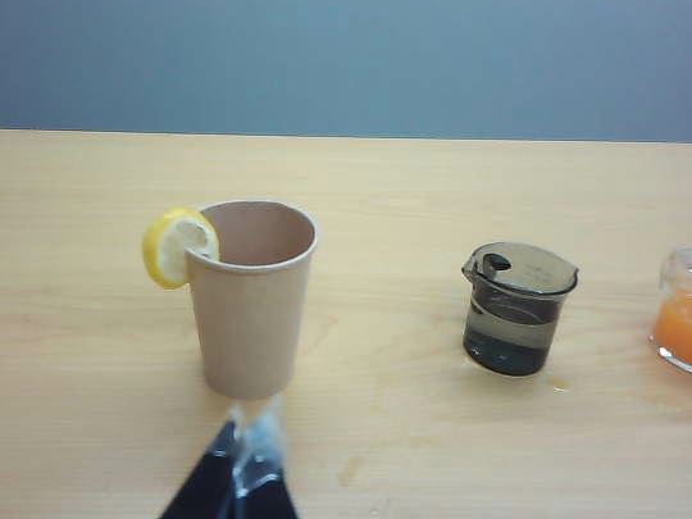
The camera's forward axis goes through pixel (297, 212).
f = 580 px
(1) Relative to the camera, what is the 3D location of the paper cup? Give three values in cm along the axes x right, y down, z forward.
Solution: (-2.4, 3.9, 28.2)
(2) If the camera's axes are x right, y down, z forward, what are the coordinates of the lemon slice relative to the camera, in cm?
Solution: (-5.8, 0.9, 28.5)
